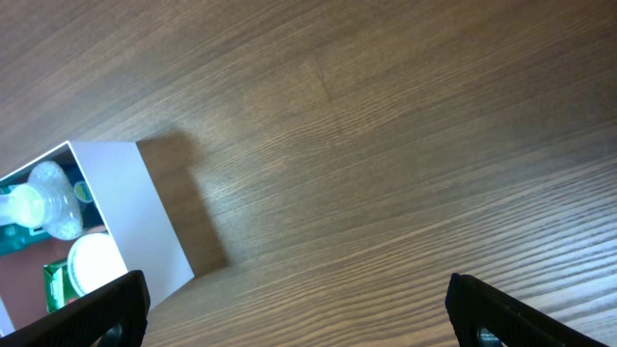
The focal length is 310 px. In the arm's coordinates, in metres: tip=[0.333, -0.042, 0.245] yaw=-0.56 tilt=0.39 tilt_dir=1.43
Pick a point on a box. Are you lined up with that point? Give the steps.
Box: pixel (108, 160)
Spot straight below the gripper: (345, 187)
Offset right in the image ≈ -0.261 m
Offset up in the image ≈ 0.029 m
Image right, in the arm's axes = (cos(yaw), sin(yaw)) = (cos(-0.56), sin(-0.56)) = (0.847, -0.531)
Image up, in the arm's axes = (-sin(yaw), cos(yaw)) = (0.531, 0.847)
Move = offset right × image right + offset up × image up = -0.261 × (0.847, -0.531) + 0.029 × (0.531, 0.847) = (-0.206, 0.163) m
Target = tip + move = (0.333, -0.042) + (-0.206, 0.163) = (0.127, 0.121) m
Distance to move = √((-0.206)² + 0.163²) = 0.263 m
Lined up (within 0.02 m)? 0.263 ≥ 0.02, so no
